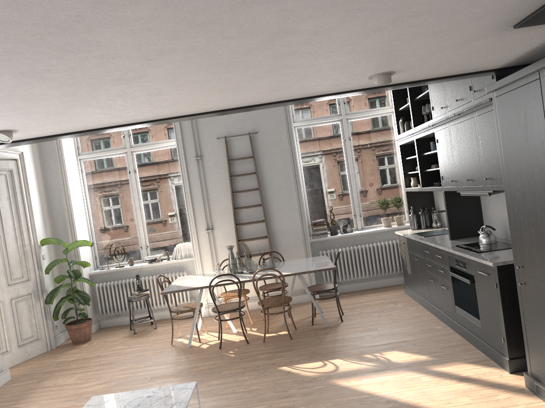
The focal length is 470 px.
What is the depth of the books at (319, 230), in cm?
784.0
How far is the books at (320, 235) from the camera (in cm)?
782.5
